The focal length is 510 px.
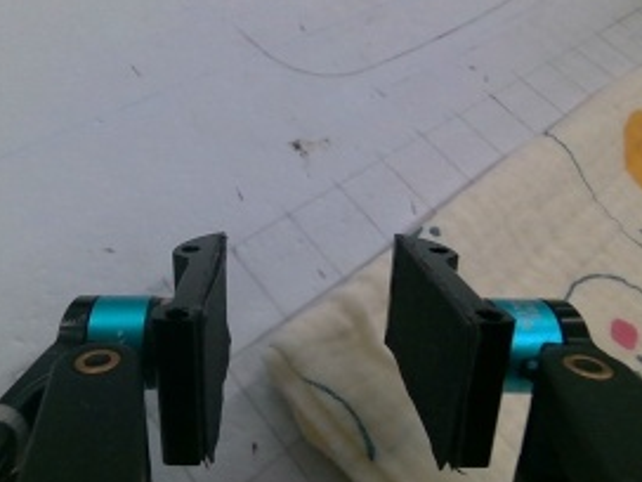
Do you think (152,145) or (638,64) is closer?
(152,145)

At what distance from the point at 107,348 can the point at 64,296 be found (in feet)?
0.18

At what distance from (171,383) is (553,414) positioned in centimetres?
5.0

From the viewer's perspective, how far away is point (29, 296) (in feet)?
0.37

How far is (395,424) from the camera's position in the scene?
0.10m

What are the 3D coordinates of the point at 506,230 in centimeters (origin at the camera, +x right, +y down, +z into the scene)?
(5.3, -0.3, 15.7)

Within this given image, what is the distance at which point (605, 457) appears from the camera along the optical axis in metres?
0.06

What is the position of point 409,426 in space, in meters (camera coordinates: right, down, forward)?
(0.017, 0.035, 0.100)

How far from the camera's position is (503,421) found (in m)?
0.11

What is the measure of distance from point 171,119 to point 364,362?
0.10m

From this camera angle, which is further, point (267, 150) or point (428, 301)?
point (267, 150)

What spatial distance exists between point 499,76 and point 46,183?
0.16m

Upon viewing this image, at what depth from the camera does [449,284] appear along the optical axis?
0.08 m

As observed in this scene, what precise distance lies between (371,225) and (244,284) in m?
0.04

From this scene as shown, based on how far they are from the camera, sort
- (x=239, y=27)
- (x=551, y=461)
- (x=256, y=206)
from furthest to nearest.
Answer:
(x=239, y=27) > (x=256, y=206) > (x=551, y=461)

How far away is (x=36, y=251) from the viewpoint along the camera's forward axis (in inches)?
4.67

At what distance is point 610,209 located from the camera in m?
0.17

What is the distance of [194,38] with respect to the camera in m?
0.17

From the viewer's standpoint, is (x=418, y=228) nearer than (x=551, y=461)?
No

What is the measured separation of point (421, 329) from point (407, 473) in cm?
2.8

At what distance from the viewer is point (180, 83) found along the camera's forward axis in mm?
160

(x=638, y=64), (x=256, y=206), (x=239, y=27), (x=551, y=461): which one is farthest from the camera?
(x=638, y=64)

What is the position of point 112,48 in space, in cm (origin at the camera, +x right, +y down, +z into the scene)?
(-6.8, -6.3, 16.1)
